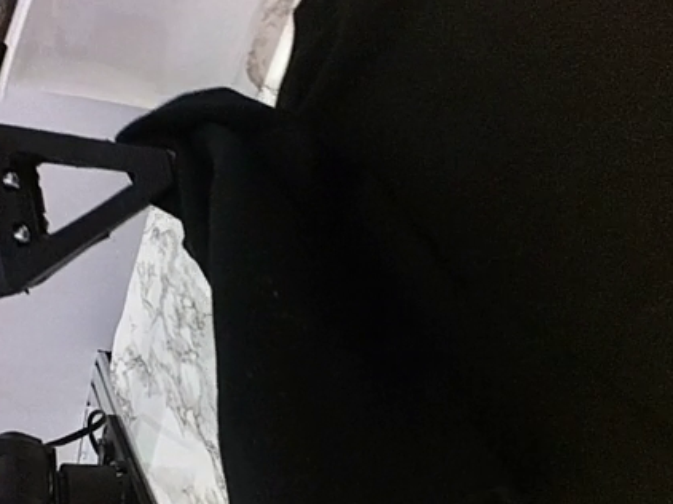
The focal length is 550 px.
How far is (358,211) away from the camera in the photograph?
229 millimetres

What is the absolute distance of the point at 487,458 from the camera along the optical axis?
6.00 inches

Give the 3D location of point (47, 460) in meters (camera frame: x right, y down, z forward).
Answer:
(-0.246, 0.176, 0.400)

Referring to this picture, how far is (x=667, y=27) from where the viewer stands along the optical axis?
0.480 feet

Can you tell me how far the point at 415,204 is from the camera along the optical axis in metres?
0.224

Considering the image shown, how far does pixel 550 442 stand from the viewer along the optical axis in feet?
0.503

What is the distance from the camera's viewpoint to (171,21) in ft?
1.054

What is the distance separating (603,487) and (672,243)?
0.072 metres

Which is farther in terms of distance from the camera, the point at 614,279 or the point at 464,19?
the point at 464,19

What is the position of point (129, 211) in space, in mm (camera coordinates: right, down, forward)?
(-79, -17, 202)

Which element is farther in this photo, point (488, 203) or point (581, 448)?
point (488, 203)

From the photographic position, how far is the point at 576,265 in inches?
6.36

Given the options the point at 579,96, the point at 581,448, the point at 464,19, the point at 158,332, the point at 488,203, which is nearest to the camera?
the point at 581,448

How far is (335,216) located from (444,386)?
89 millimetres

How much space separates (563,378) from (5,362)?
0.629m

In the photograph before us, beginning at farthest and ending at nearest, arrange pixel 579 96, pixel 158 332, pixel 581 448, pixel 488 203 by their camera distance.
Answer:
pixel 158 332
pixel 488 203
pixel 579 96
pixel 581 448

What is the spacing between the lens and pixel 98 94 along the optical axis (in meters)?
0.318

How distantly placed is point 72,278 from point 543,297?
1.790 ft

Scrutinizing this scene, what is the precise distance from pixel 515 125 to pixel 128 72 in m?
0.243

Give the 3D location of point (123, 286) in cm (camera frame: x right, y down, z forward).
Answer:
(-24.8, 3.8, 60.9)

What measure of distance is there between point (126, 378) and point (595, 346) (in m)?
0.468

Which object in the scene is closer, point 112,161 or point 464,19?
point 112,161

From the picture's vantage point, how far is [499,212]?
0.625ft
